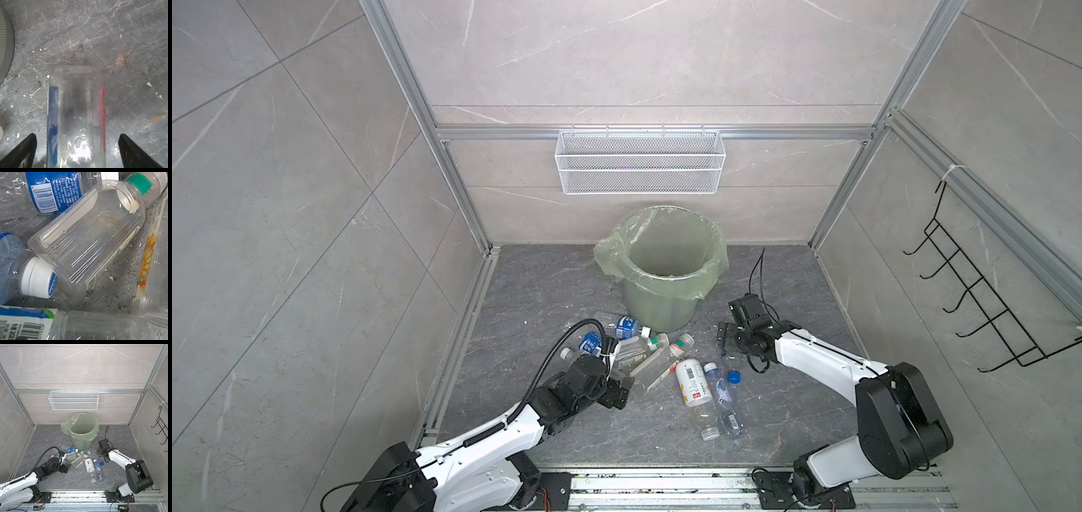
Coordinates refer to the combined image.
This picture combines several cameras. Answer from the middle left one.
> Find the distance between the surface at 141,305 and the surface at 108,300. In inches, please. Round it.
About 2 inches.
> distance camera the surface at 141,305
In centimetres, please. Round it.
It's about 13 centimetres away.
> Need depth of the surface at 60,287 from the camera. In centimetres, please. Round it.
The surface at 60,287 sits about 19 centimetres away.
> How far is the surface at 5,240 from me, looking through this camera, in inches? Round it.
It's roughly 6 inches from the lens.
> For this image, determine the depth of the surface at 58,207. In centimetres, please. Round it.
The camera is 18 centimetres from the surface at 58,207.
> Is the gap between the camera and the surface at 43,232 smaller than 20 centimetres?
Yes
